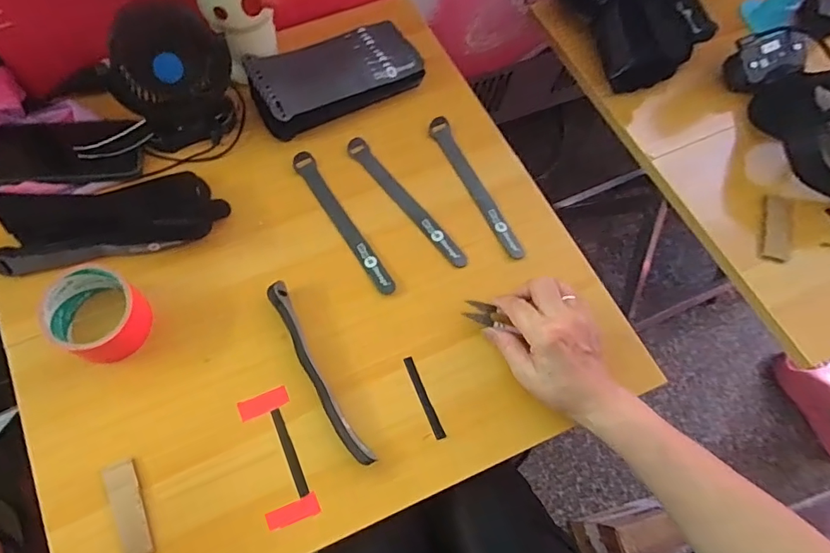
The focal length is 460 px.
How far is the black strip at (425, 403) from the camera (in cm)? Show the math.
Edges: (405, 358), (442, 439)
Real span ≈ 8.8 cm
Apparent span = √((442 - 405)² + (439 - 358)²) = 89 px
Depth = focal length × real span / apparent span = 460 × 8.8 / 89 = 45.5 cm
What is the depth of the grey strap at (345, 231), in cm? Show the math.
Edges: (297, 153), (389, 295)
Real span ≈ 18.6 cm
Apparent span = √((389 - 297)² + (295 - 153)²) = 169 px
Depth = focal length × real span / apparent span = 460 × 18.6 / 169 = 50.6 cm
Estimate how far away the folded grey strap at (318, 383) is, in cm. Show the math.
Edges: (271, 285), (366, 464)
Real span ≈ 19.5 cm
Apparent span = √((366 - 271)² + (464 - 285)²) = 203 px
Depth = focal length × real span / apparent span = 460 × 19.5 / 203 = 44.2 cm
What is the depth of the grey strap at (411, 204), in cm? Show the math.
Edges: (350, 140), (466, 265)
Real span ≈ 19.1 cm
Apparent span = √((466 - 350)² + (265 - 140)²) = 171 px
Depth = focal length × real span / apparent span = 460 × 19.1 / 171 = 51.4 cm
